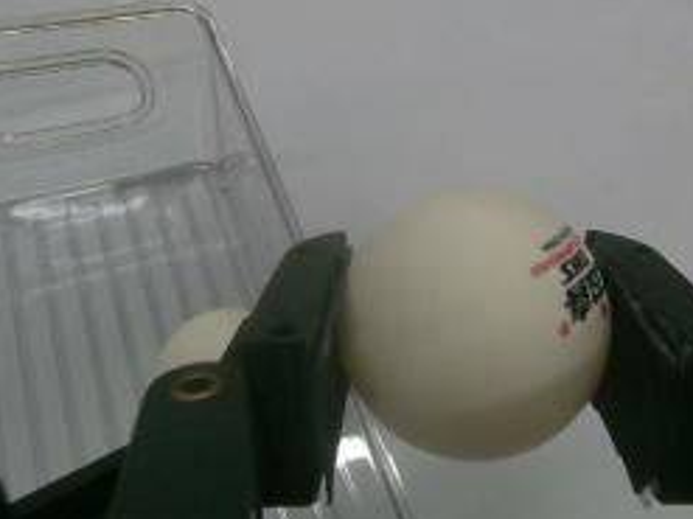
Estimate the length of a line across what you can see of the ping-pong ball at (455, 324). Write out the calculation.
True span ~ 3.8 cm
Edge pixels: (340, 324), (610, 324)
Apparent span = 610 - 340 = 270 px
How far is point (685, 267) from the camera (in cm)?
25.8
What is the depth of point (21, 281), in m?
0.205
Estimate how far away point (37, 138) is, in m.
0.215
